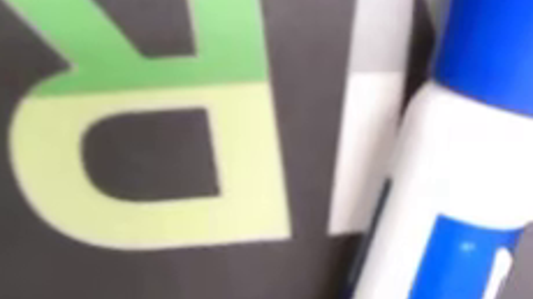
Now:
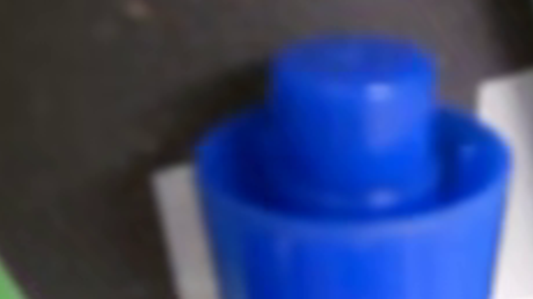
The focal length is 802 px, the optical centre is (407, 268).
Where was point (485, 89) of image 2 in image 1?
out of view
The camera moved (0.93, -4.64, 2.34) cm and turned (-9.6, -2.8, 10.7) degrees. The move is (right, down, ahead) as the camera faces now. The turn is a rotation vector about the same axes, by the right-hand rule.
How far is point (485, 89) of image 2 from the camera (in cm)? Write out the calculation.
Match in image 1: out of view, so can't triangulate
Estimated depth ≈ 5.5 cm
